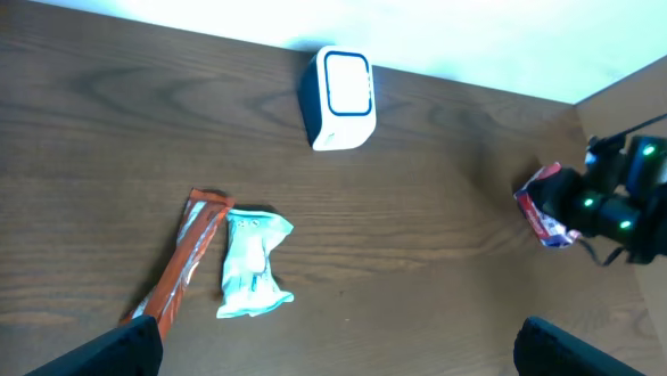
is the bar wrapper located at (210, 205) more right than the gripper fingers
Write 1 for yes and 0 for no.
0
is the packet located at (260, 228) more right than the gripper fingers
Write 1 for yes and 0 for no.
0
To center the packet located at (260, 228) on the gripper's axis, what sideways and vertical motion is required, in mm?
88 millimetres to the left, 135 millimetres down.
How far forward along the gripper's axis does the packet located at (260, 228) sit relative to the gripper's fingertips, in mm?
Around 294 millimetres.
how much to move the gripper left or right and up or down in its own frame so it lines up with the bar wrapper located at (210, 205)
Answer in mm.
143 millimetres to the left, 110 millimetres down.
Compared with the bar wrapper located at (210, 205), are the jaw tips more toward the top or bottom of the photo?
Bottom.
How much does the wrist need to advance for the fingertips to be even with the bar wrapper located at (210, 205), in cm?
Around 30.1 centimetres.
